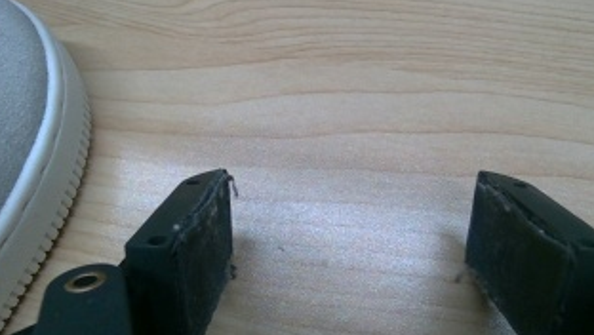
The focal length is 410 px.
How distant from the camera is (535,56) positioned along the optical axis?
13.8 centimetres

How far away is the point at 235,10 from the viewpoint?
6.08 inches

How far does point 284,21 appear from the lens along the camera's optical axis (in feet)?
0.494

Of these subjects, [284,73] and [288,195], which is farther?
[284,73]

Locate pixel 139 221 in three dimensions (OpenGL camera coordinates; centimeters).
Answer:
(-4.2, -1.5, -11.1)

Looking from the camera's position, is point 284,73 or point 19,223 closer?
point 19,223

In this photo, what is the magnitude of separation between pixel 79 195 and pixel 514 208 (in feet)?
0.358

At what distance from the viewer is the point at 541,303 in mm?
66

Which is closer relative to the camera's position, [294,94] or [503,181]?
[503,181]

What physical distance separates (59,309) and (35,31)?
9.2cm

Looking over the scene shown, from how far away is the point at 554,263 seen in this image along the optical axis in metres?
0.063

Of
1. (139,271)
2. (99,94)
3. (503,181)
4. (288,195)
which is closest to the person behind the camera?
(139,271)

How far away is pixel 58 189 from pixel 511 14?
158 millimetres

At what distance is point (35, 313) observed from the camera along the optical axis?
0.101m

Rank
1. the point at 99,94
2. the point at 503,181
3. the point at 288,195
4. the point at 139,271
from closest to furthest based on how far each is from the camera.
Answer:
the point at 139,271
the point at 503,181
the point at 288,195
the point at 99,94

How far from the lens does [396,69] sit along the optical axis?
5.39 inches

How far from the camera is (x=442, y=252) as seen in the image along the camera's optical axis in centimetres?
10.4

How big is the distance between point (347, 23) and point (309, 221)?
7.8 cm

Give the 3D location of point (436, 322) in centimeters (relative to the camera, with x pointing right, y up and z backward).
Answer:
(3.3, -3.7, -9.5)

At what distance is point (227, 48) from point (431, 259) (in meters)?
0.096

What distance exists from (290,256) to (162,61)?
0.081 metres

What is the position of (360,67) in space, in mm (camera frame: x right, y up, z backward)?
(21, 33, -138)

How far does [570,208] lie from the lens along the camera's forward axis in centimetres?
10.9
